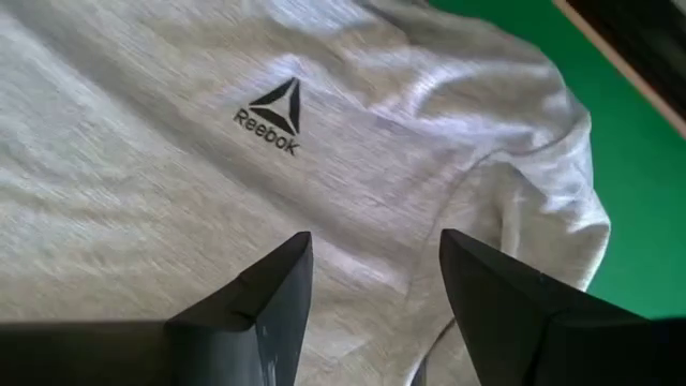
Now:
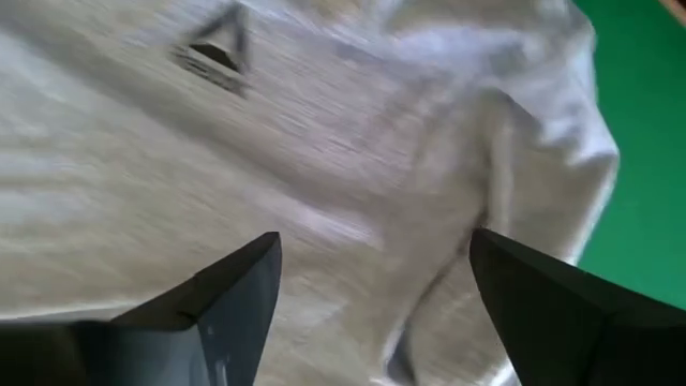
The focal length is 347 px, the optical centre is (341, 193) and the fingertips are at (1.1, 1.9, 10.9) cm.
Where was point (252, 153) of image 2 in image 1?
[297, 203]
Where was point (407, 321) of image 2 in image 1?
[425, 358]
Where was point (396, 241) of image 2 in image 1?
[418, 287]
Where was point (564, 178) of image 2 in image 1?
[564, 243]
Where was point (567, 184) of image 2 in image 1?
[567, 248]
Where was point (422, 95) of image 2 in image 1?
[446, 164]
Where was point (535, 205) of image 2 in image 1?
[539, 263]
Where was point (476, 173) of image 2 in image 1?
[490, 232]
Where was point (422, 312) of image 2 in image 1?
[438, 351]
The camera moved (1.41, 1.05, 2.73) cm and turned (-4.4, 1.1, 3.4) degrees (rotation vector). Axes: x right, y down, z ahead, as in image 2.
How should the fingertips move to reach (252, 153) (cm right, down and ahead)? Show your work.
Same point in image 1: (297, 203)
Lens distortion: small
With the camera's turn undone = (297, 203) rotated by (4.4, -1.1, -3.4) degrees = (290, 179)
Shift in x = 290 - 252 = 38 px
Pixels from centre = 290 - 341 = -51 px
Depth = (focal length * move right - pixels from centre * move ahead) / shift = (347 * 1.41 - (-51) * 2.73) / 38 = (489.27 - (-139.23)) / 38 = 628.5 / 38 = 16.5 cm
Right of the camera = (x - centre x) * depth / focal length = (252 - 341) * 16.5 / 347 = -4.2 cm
Down from the camera = (y - centre y) * depth / focal length = (153 - 193) * 16.5 / 347 = -1.9 cm
From the fingertips = (right, down, depth) - fingertips = (-4.2, -1.9, 16.5) - (1.1, 1.9, 10.9) = (-5.3, -3.8, 5.6) cm
Between the fingers? no
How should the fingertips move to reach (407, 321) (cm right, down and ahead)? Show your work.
Same point in image 1: (425, 358)
Lens distortion: small
With the camera's turn undone = (425, 358) rotated by (4.4, -1.1, -3.4) degrees = (424, 321)
Shift in x = 424 - 407 = 17 px
Pixels from centre = 424 - 341 = 83 px
Depth = (focal length * move right - pixels from centre * move ahead) / shift = (347 * 1.41 - 83 * 2.73) / 17 = (489.27 - 226.59) / 17 = 262.68 / 17 = 15.5 cm
Right of the camera = (x - centre x) * depth / focal length = (407 - 341) * 15.5 / 347 = 2.9 cm
Down from the camera = (y - centre y) * depth / focal length = (321 - 193) * 15.5 / 347 = 5.7 cm
From the fingertips = (right, down, depth) - fingertips = (2.9, 5.7, 15.5) - (1.1, 1.9, 10.9) = (1.8, 3.8, 4.6) cm
Between the fingers? no
